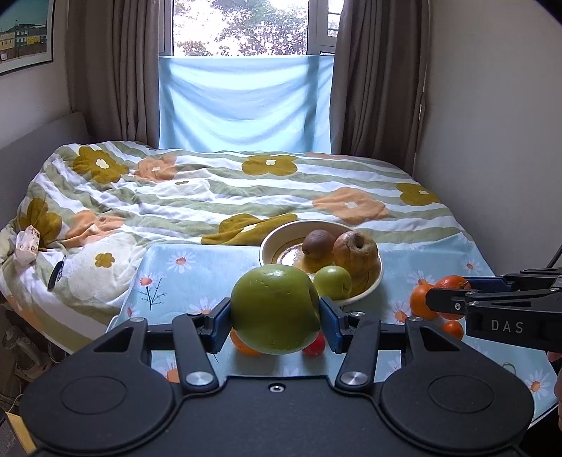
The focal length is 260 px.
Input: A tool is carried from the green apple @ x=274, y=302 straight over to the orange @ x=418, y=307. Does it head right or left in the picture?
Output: right
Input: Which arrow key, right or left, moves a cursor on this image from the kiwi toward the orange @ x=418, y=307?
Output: right
